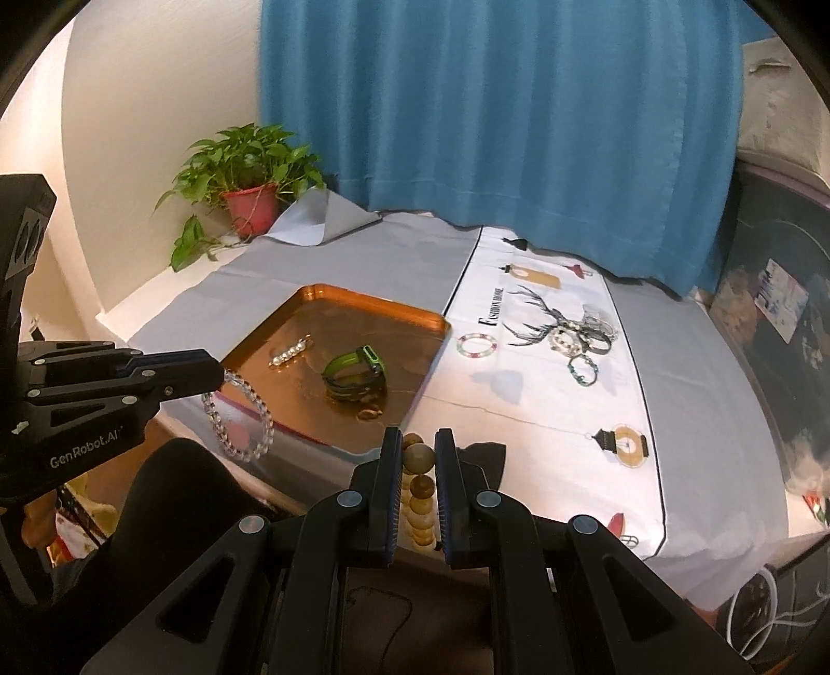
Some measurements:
Taking the camera as the origin, where is the black-and-green watch? Express it as x, y, z in meters along x right, y down, z forward.
Answer: [-0.075, 0.040, 0.340]
Where in 3D space is the potted plant, relative to the camera? Use the camera axes x right, y down, z forward and give the answer in meters.
Answer: [-0.398, -0.428, 0.600]
